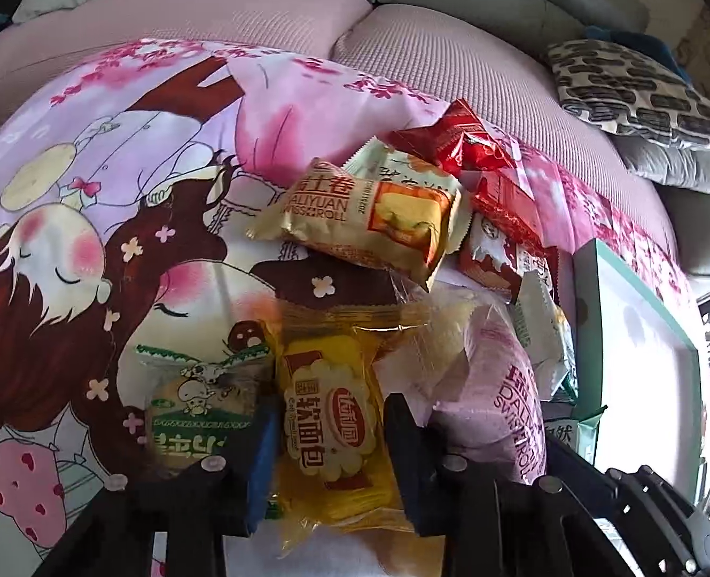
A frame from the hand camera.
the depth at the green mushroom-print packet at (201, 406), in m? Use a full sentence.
The green mushroom-print packet at (201, 406) lies at roughly 0.11 meters from the camera.

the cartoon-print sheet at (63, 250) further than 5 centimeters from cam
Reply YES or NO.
YES

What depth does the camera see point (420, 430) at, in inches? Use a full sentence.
The z-distance from the camera to point (420, 430) is 3 inches.

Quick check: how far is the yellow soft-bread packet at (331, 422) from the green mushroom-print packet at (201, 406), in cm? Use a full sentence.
As the crow flies, the yellow soft-bread packet at (331, 422) to the green mushroom-print packet at (201, 406) is 5 centimeters.

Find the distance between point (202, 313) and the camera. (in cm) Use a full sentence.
Along the camera's viewing axis, point (202, 313) is 15 centimeters out.

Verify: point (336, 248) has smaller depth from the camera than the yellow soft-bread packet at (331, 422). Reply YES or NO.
NO

